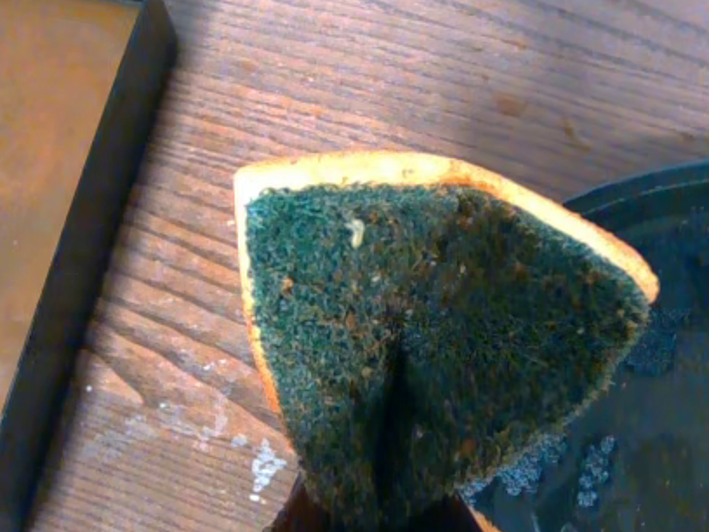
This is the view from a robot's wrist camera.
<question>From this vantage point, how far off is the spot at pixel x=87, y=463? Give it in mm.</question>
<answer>227 mm</answer>
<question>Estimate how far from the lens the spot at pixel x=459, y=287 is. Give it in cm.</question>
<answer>7.1 cm</answer>
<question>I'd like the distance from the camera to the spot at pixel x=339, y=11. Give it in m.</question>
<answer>0.251 m</answer>
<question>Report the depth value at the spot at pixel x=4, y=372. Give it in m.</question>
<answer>0.235 m</answer>
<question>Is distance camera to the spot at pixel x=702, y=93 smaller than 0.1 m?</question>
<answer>no</answer>
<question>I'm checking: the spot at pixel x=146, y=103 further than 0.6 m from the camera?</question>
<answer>no</answer>
